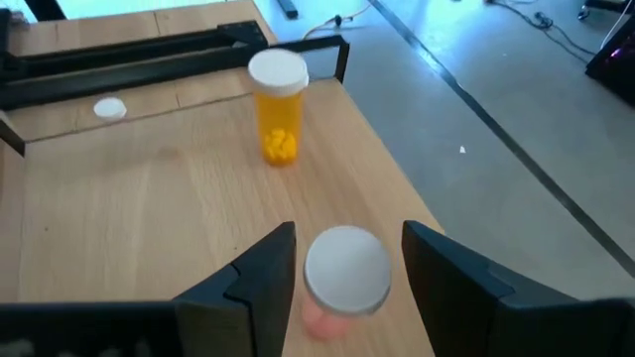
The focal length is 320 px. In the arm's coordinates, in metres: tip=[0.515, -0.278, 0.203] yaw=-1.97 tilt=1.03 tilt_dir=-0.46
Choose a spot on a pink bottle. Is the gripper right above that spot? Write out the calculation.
Pink bottle: pixel (341, 278)
Spot straight below the gripper: (355, 233)
Error right in the picture ~ -0.007 m
Error up in the picture ~ -0.018 m
Picture right, in the arm's axes = (cos(yaw), sin(yaw)) = (cos(-1.97), sin(-1.97)) = (-0.389, -0.921)
Picture up, in the arm's axes = (-sin(yaw), cos(yaw)) = (0.921, -0.389)
Move = error right * picture right + error up * picture up = -0.007 * (-0.389, -0.921) + (-0.018) * (0.921, -0.389) = (-0.014, 0.013) m
New position = tip + move = (0.515, -0.278) + (-0.014, 0.013) = (0.501, -0.265) m
Distance to move = sqrt((-0.014)**2 + 0.013**2) = 0.019 m
Lined up (within 0.02 m)? 0.019 < 0.02, so yes
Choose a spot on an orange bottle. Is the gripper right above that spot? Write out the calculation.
Orange bottle: pixel (276, 107)
Spot straight below the gripper: (355, 233)
Error right in the picture ~ -0.034 m
Error up in the picture ~ 0.067 m
Picture right, in the arm's axes = (cos(yaw), sin(yaw)) = (cos(-1.97), sin(-1.97)) = (-0.389, -0.921)
Picture up, in the arm's axes = (-sin(yaw), cos(yaw)) = (0.921, -0.389)
Move = error right * picture right + error up * picture up = -0.034 * (-0.389, -0.921) + 0.067 * (0.921, -0.389) = (0.075, 0.005) m
New position = tip + move = (0.515, -0.278) + (0.075, 0.005) = (0.590, -0.273) m
Distance to move = sqrt(0.075**2 + 0.005**2) = 0.075 m
Lined up (within 0.02 m)? 0.075 >= 0.02, so no
